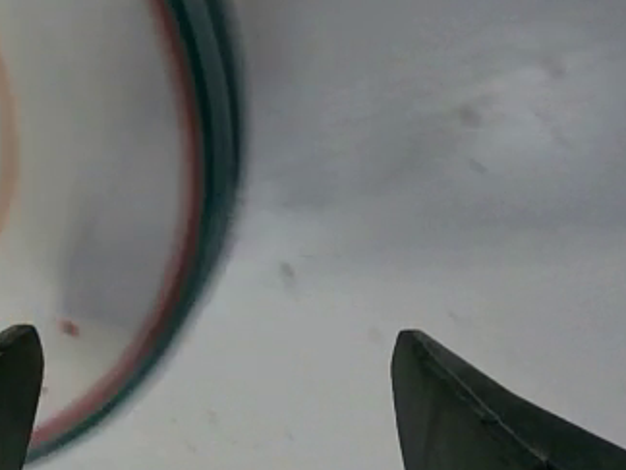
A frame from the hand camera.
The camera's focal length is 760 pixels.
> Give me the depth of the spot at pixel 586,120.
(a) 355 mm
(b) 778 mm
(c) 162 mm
c
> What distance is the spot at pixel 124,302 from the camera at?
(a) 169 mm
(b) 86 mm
a
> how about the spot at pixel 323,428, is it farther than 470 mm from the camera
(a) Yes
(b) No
b
